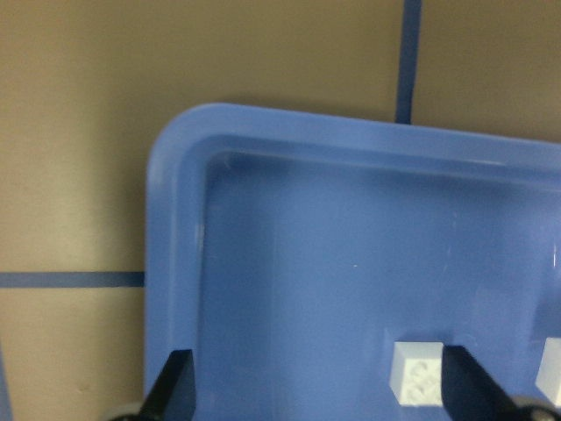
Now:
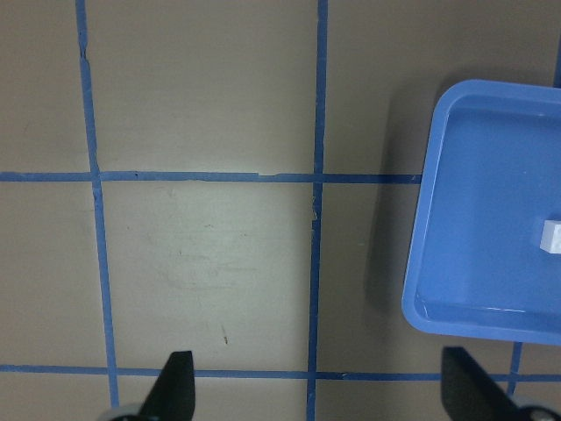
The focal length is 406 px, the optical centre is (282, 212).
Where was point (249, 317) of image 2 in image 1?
out of view
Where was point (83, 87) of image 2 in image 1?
out of view
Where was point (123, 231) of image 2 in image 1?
out of view
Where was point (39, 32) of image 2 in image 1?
out of view
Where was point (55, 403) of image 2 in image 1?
out of view
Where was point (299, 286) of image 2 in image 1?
out of view
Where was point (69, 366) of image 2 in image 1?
out of view
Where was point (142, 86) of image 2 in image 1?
out of view
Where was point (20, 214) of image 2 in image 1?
out of view
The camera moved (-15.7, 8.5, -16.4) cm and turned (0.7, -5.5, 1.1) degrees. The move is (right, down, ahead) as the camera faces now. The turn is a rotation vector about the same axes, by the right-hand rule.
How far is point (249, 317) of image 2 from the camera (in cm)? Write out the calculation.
Match in image 1: out of view, so can't triangulate
Estimated depth ~ 47.5 cm
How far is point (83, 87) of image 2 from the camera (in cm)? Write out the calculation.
Match in image 1: out of view, so can't triangulate
Estimated depth ~ 42.1 cm
